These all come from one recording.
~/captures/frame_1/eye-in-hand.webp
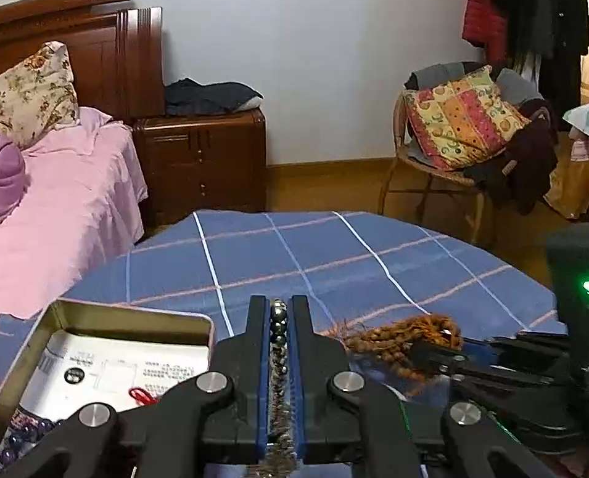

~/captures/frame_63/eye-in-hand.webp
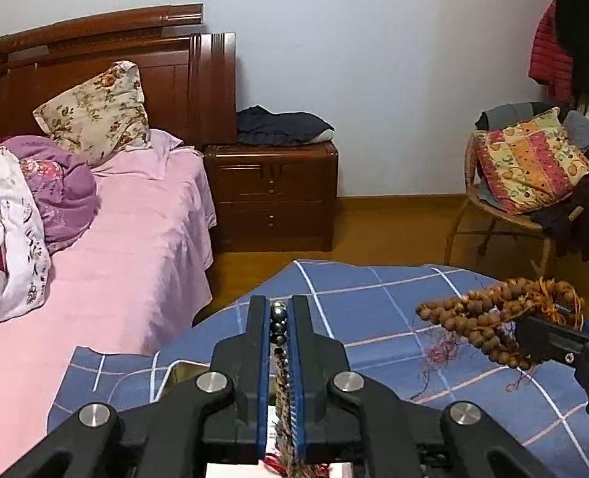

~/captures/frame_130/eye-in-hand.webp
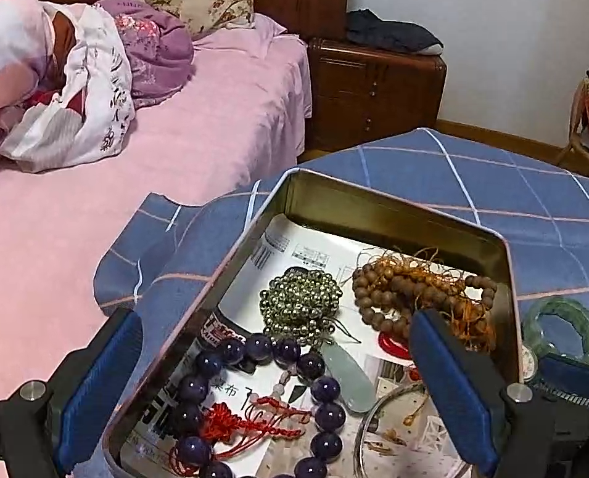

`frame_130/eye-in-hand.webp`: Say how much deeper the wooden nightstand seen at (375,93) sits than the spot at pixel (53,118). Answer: Around 0.820 m
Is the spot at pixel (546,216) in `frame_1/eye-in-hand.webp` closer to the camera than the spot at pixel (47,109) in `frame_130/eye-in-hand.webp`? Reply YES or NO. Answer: NO
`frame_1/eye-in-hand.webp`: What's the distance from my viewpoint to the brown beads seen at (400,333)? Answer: Around 0.260 m
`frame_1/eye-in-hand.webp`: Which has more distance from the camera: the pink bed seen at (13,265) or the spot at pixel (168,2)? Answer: The spot at pixel (168,2)
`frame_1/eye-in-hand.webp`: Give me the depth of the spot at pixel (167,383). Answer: Around 0.281 m
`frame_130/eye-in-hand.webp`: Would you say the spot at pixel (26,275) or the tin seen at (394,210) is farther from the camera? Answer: The spot at pixel (26,275)
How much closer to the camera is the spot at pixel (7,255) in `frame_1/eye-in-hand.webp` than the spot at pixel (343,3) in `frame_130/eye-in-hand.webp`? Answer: 0.634 m
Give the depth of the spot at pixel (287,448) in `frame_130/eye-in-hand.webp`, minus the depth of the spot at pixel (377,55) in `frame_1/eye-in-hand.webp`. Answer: -1.698 m
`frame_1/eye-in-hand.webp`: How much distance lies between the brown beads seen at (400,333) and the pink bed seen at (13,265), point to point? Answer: Around 0.731 m
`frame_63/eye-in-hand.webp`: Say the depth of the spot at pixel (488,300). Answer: Around 0.198 m
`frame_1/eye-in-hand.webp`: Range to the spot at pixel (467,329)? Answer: Around 0.340 m
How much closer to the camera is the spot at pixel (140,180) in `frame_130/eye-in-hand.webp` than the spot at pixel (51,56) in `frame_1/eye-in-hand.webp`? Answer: 0.578 m
